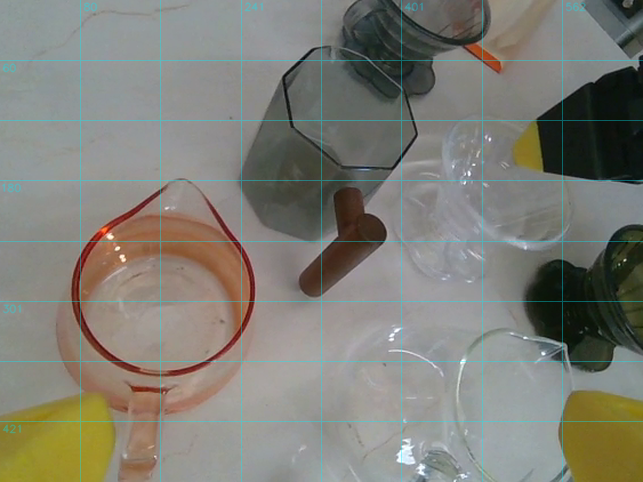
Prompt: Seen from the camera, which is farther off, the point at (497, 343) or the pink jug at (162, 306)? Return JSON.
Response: {"answer": "point at (497, 343)"}

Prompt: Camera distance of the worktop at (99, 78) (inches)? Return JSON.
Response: {"answer_in": 12.1}

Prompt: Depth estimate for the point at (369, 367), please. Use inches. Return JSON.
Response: {"answer_in": 11.9}

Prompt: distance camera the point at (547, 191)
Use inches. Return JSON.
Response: {"answer_in": 15.1}

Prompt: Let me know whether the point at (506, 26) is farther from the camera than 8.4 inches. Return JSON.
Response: {"answer": true}

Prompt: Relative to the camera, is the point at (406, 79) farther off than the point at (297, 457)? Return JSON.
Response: {"answer": true}

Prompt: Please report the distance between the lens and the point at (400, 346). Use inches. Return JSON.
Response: {"answer_in": 12.5}

